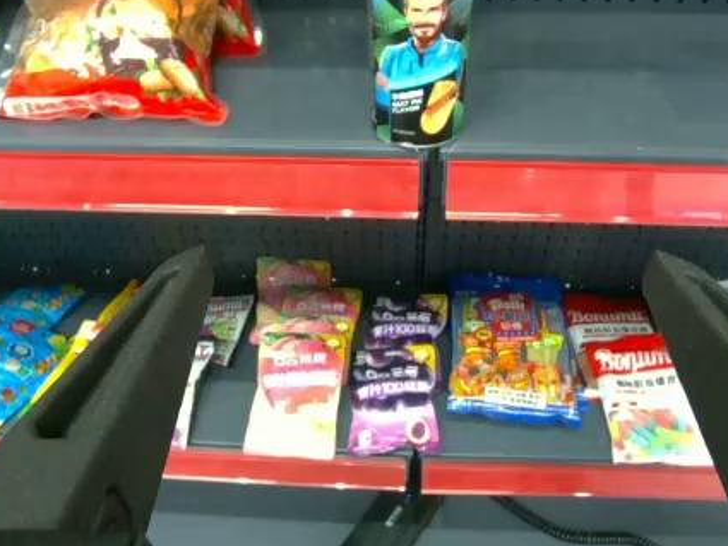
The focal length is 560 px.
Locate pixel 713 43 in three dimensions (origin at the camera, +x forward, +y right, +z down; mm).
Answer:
(525, 331, -217)

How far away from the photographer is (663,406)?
673 mm

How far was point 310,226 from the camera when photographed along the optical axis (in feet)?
2.719

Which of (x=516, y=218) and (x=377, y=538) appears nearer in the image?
(x=516, y=218)

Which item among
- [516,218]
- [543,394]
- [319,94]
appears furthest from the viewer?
[543,394]

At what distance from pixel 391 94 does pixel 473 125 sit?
74 mm

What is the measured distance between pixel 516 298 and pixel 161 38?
55.9cm

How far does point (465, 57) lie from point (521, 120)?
0.075m

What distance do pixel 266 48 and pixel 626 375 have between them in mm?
564

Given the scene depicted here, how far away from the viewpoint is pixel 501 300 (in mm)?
792

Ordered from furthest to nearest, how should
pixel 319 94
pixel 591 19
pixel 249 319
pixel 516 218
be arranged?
1. pixel 249 319
2. pixel 591 19
3. pixel 319 94
4. pixel 516 218

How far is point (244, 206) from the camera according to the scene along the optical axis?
1.340ft

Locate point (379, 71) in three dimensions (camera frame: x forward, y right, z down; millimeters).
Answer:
(372, 11, -131)

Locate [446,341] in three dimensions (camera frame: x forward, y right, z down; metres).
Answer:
(0.778, 0.115, 0.096)

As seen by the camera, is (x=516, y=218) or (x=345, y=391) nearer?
(x=516, y=218)

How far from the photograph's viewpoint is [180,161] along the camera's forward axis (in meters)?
0.405

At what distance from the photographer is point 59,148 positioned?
41.4 centimetres

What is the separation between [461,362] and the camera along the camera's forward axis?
0.725 meters

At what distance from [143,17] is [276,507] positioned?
2.755ft

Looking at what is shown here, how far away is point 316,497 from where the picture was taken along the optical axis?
3.312 feet

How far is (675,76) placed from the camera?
474 millimetres

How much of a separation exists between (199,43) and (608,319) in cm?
62.5

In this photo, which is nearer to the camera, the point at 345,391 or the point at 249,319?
the point at 345,391
